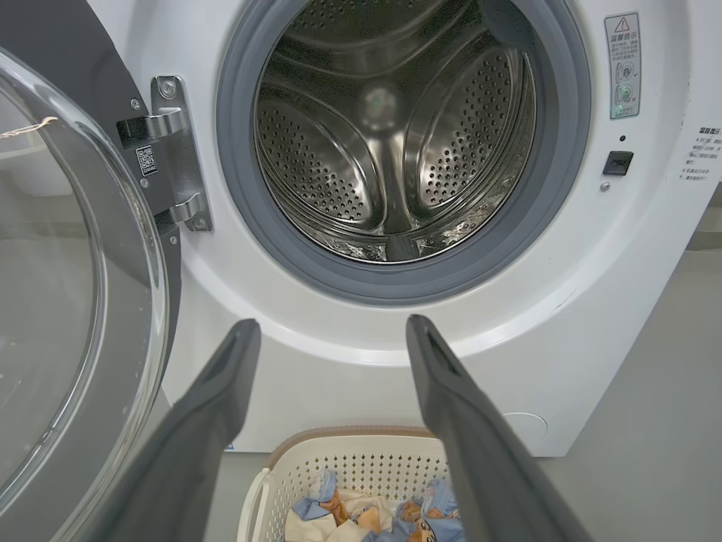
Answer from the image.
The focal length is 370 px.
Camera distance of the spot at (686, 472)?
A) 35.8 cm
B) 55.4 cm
B
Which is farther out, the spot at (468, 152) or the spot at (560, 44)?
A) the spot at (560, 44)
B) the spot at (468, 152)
B
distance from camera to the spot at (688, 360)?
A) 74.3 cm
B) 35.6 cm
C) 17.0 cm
A
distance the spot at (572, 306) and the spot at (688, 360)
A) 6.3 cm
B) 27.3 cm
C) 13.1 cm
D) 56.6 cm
D
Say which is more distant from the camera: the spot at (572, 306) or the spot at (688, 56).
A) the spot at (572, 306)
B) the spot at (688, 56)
A
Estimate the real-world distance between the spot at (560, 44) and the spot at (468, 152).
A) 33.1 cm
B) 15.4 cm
A
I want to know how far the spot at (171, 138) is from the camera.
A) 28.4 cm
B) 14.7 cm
A
